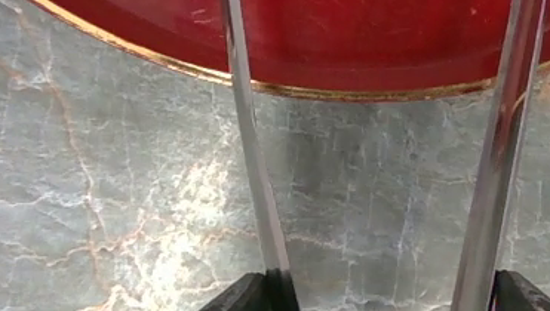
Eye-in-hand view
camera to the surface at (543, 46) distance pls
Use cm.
17.6
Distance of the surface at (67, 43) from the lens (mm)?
200
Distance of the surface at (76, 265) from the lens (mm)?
200
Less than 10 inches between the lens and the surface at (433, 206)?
yes
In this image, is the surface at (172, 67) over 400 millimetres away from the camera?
no
